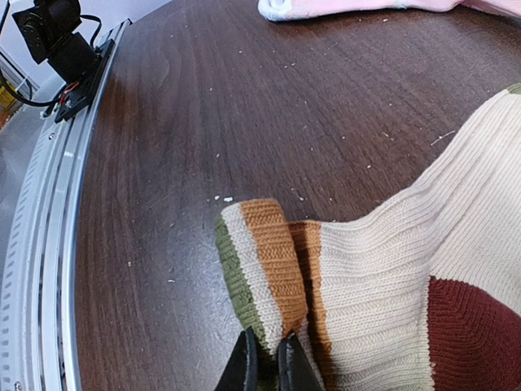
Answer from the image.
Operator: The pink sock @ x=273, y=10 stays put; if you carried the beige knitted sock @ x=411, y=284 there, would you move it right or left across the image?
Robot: left
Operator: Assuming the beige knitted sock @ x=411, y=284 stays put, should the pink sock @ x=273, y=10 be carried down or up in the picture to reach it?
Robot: down
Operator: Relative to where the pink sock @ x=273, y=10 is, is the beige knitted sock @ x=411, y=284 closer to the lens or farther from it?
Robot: closer
